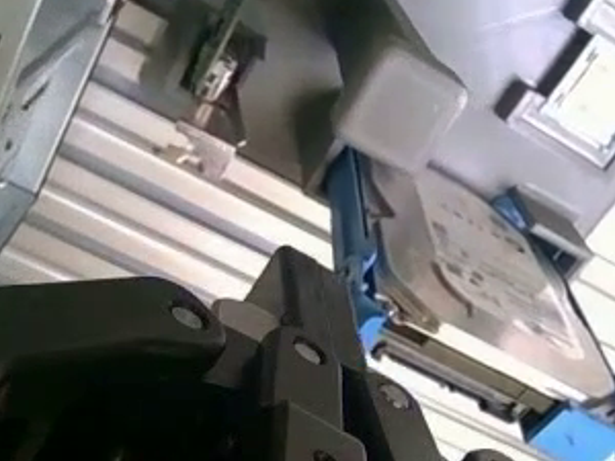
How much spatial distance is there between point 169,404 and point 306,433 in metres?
0.023

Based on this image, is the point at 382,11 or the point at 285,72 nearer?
the point at 382,11

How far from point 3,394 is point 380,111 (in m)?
0.153

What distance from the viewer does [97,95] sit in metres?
0.362

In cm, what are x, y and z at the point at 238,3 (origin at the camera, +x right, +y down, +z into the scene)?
(-2.2, -7.3, 26.9)

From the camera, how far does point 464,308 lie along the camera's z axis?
26.2 cm

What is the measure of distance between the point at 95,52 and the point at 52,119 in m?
0.036

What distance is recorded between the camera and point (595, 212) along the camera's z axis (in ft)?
1.261

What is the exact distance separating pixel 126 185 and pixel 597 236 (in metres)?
0.227

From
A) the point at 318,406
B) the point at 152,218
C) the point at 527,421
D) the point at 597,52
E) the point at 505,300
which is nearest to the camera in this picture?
the point at 318,406

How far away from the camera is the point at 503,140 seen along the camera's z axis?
36.8cm

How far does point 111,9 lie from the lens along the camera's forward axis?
12.72 inches

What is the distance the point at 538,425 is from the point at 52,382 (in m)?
0.199

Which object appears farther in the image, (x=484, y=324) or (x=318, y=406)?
(x=484, y=324)

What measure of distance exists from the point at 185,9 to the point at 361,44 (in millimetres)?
103

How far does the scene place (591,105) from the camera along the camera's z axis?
351 millimetres

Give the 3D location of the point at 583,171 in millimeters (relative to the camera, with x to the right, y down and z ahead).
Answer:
(123, -26, 373)

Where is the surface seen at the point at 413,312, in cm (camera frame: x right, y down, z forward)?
(3.1, 2.5, 24.3)

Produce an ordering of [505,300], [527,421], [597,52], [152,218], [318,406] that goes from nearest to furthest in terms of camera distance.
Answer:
[318,406]
[527,421]
[505,300]
[597,52]
[152,218]

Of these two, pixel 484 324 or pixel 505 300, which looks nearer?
pixel 484 324

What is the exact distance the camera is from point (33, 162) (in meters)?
0.365

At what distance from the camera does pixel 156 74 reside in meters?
0.359

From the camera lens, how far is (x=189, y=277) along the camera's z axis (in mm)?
401
